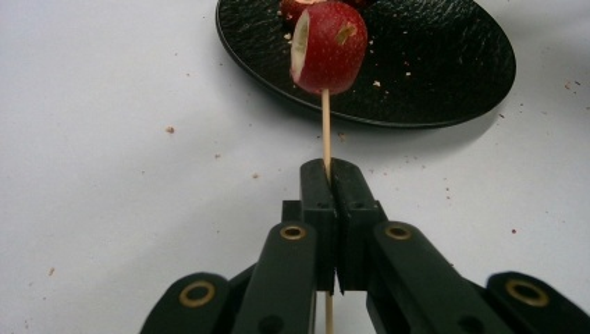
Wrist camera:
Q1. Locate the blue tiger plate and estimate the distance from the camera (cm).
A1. I don't see the blue tiger plate anywhere in the frame.

Q2. Is the spot at column 436, row 188 in front of the spot at column 482, row 29, as seen from the camera?
A2. Yep.

Q3. Okay, how far behind the spot at column 142, row 290 does the spot at column 430, row 112 sit? Use a full sentence.
A3. Along the depth axis, the spot at column 430, row 112 lies beyond the spot at column 142, row 290 by 4.8 cm.

